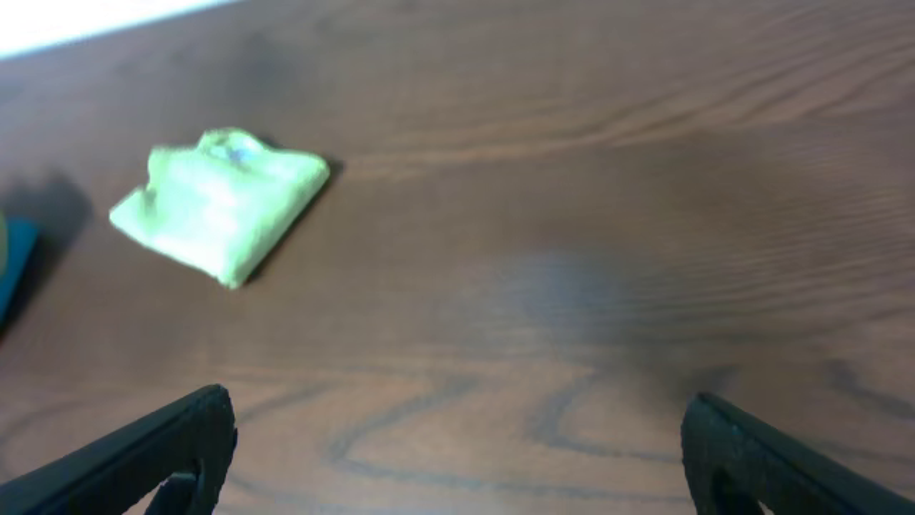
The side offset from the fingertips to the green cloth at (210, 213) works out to 201 mm left.
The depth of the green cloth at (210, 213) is 379 mm.
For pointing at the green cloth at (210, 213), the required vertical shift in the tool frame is down.
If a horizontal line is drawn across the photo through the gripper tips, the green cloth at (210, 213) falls above it.
